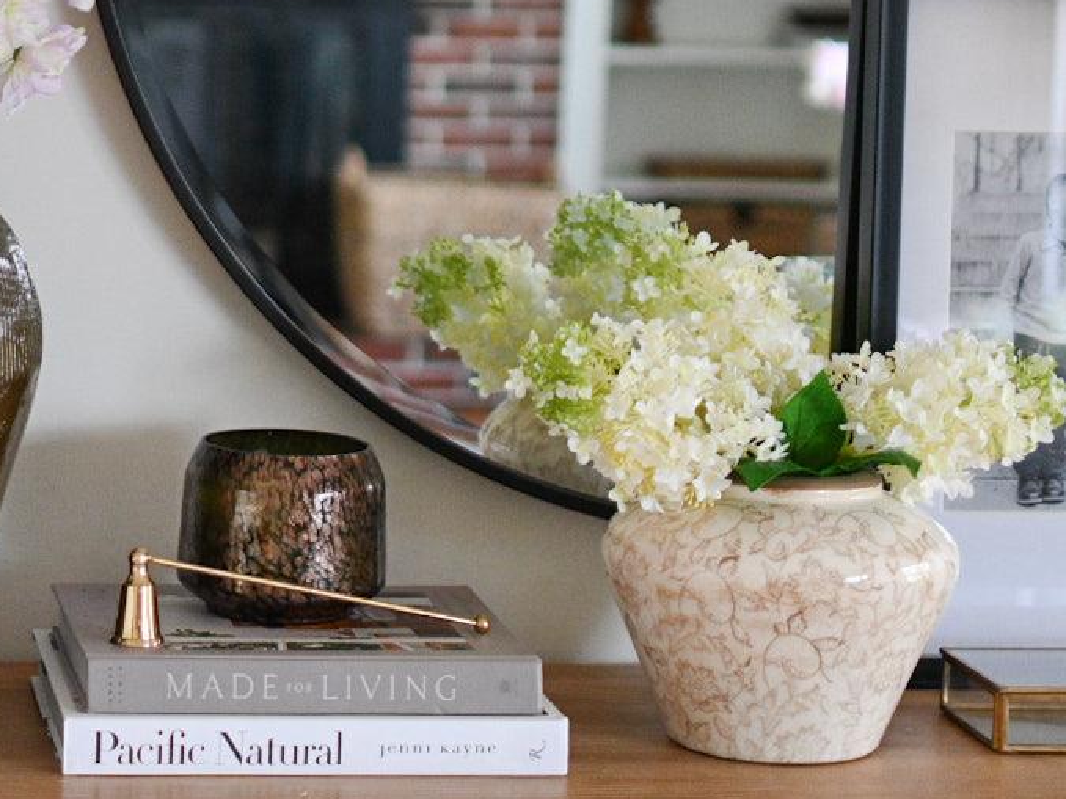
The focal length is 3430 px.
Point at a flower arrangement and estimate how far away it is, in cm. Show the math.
Position in the image: (716, 361)
Edge pixels: (396, 281), (1038, 441)
Apparent size = sqrt((1038 - 396)^2 + (441 - 281)^2) = 662 px
True size: about 38.0 cm
Distance from the camera = focal length * true size / apparent size = 3430 * 38.0 / 662 = 196.9 cm
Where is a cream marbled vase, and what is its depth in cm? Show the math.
Position in the image: (784, 616)
Edge pixels: (631, 633), (949, 589)
Apparent size = sqrt((949 - 631)^2 + (633 - 589)^2) = 321 px
True size: about 18.1 cm
Distance from the camera = focal length * true size / apparent size = 3430 * 18.1 / 321 = 193.4 cm
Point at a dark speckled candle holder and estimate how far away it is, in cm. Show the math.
Position in the image: (283, 521)
Edge pixels: (179, 517), (386, 526)
Apparent size = sqrt((386 - 179)^2 + (526 - 517)^2) = 207 px
True size: about 12.1 cm
Distance from the camera = focal length * true size / apparent size = 3430 * 12.1 / 207 = 200.5 cm
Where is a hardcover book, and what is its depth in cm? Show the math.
Position in the image: (288, 740)
Edge pixels: (41, 718), (562, 754)
Apparent size = sqrt((562 - 41)^2 + (754 - 718)^2) = 522 px
True size: about 29.1 cm
Distance from the camera = focal length * true size / apparent size = 3430 * 29.1 / 522 = 191.2 cm
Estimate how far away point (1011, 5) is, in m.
2.104
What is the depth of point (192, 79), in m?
2.199
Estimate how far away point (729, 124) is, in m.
2.227
